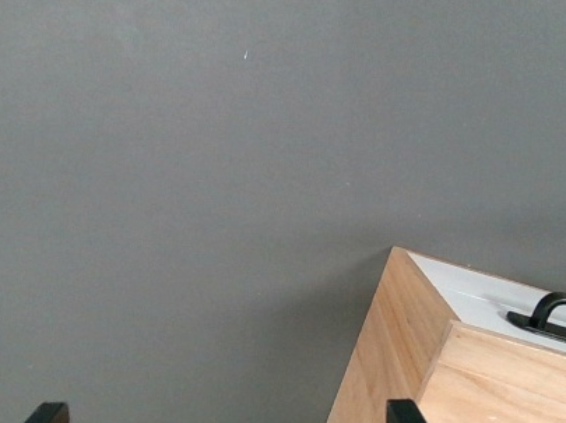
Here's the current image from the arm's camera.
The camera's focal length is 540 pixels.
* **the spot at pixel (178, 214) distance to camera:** 58 cm
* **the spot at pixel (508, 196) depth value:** 58 cm
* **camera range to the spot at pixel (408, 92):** 56 cm
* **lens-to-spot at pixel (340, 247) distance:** 59 cm
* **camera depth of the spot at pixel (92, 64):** 55 cm
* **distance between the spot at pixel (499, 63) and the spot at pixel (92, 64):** 41 cm
